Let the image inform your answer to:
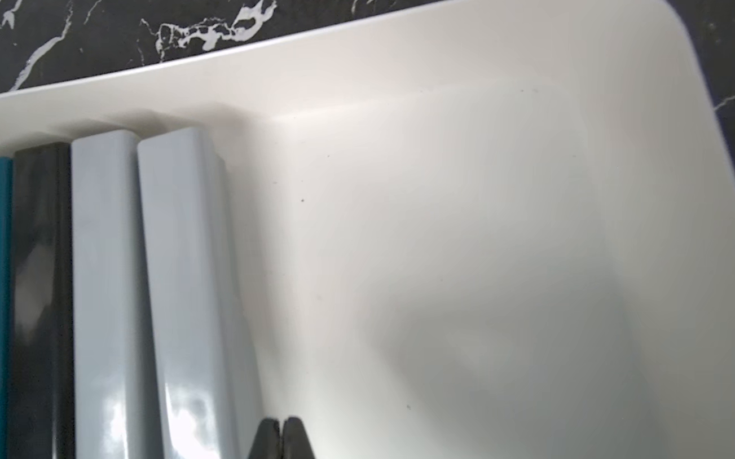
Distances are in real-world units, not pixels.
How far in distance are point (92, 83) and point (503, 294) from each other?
17.8 cm

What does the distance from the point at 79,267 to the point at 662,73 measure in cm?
20.8

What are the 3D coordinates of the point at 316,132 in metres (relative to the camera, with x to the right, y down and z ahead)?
(-0.024, -0.040, 0.169)

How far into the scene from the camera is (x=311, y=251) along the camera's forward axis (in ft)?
0.522

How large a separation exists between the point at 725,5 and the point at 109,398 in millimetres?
275

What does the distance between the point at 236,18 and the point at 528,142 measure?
0.483 feet

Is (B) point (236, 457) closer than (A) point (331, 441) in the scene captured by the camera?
Yes

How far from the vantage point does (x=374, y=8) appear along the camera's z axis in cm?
18.3

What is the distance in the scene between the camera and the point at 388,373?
5.97 inches

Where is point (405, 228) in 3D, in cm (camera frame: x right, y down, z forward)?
(1.4, -0.1, 16.2)

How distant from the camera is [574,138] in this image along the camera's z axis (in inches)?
6.70

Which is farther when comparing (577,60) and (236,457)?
(577,60)

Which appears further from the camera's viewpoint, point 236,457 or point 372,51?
point 372,51

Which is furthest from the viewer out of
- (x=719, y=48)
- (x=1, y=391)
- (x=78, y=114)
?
(x=719, y=48)

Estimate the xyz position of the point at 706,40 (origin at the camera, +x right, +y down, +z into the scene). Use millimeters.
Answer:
(129, -70, 180)

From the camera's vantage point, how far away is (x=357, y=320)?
0.507 feet

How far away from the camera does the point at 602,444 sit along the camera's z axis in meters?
0.150

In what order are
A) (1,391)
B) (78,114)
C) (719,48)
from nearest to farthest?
1. (1,391)
2. (78,114)
3. (719,48)

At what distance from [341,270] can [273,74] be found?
79 mm

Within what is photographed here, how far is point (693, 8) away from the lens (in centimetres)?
18.2

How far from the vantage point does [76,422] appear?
118mm

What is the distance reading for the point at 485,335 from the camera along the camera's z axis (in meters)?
0.155

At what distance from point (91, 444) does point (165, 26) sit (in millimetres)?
183
